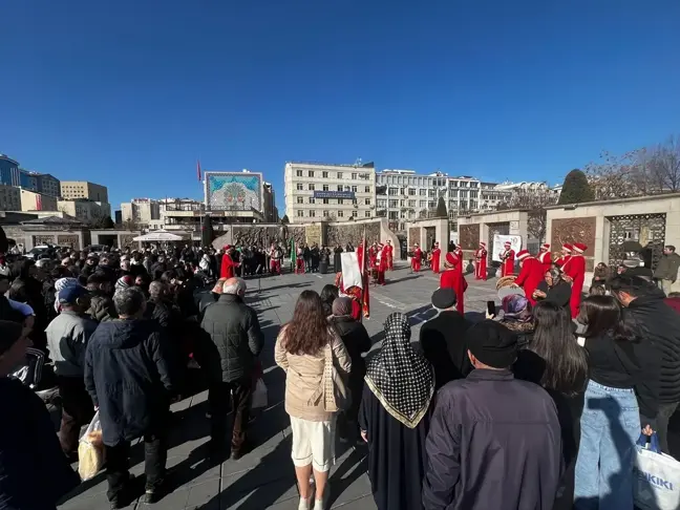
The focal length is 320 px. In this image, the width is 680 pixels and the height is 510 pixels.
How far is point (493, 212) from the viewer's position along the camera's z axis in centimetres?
1528

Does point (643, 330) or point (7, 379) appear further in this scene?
point (643, 330)

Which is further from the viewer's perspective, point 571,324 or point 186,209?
point 186,209

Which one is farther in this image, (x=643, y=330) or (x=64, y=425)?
(x=64, y=425)

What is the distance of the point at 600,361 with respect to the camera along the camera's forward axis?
2385mm

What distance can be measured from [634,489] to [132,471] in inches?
161

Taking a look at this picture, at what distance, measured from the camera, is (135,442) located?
3453mm

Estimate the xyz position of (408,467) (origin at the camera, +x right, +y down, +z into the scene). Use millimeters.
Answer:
(460, 1421, 2164)

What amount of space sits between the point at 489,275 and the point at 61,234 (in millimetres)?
28370

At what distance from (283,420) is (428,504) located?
242cm

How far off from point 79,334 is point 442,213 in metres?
43.3

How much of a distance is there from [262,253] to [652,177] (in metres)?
28.0

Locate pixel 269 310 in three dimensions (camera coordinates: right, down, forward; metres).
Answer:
(-2.10, 1.63, 9.60)

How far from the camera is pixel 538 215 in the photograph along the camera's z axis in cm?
3272

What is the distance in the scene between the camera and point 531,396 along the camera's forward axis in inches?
60.5

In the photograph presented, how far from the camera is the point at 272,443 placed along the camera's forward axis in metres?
3.38

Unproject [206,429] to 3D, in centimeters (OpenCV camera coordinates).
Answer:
(-152, 198, 367)

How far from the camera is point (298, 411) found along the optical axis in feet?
8.10

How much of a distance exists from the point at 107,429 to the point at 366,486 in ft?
7.04

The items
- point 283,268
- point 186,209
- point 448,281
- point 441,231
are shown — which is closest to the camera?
point 448,281

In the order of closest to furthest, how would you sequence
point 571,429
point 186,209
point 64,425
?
point 571,429 < point 64,425 < point 186,209

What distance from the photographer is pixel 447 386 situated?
1.66 m

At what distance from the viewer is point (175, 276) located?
7023 mm
